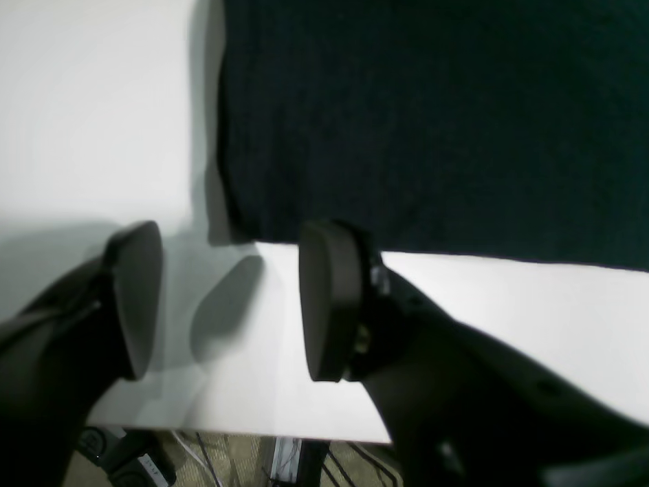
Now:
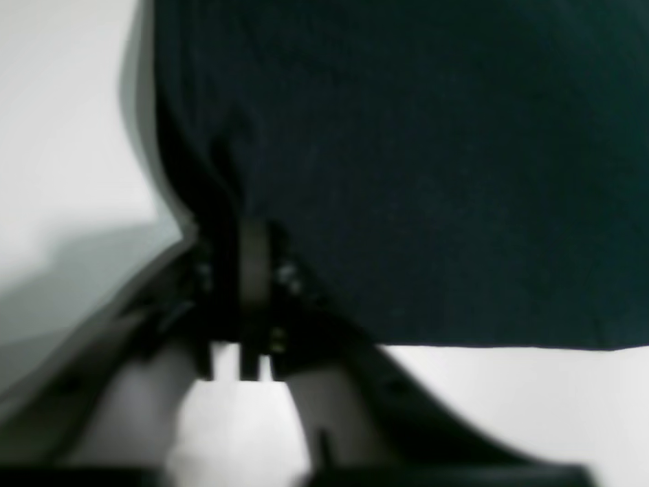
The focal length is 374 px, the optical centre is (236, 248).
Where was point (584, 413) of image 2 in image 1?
[617, 334]
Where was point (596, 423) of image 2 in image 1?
[630, 343]
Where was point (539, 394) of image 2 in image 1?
[567, 314]
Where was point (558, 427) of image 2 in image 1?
[588, 345]
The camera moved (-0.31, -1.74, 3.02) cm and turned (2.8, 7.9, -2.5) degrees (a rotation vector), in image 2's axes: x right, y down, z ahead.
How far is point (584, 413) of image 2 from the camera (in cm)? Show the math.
In image 1: (617, 334)
Lens distortion: too large to triangulate
Estimated depth: about 16.7 cm
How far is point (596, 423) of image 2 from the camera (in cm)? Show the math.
In image 1: (630, 343)
Lens distortion: too large to triangulate
Estimated depth: about 16.8 cm
